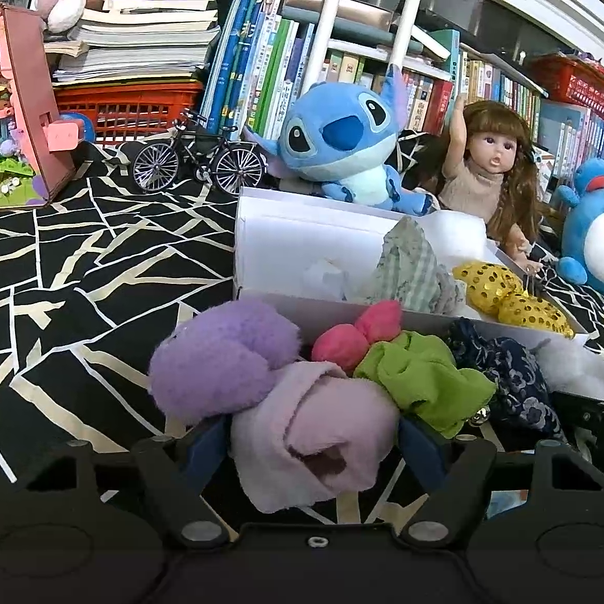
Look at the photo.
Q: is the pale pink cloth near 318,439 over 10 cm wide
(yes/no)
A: No
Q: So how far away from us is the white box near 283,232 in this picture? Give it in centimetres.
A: Roughly 37.3 cm
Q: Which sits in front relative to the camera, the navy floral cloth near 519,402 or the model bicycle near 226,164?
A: The navy floral cloth
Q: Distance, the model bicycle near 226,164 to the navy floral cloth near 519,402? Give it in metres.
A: Roughly 0.430 m
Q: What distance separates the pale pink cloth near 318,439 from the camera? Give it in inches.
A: Roughly 5.0 in
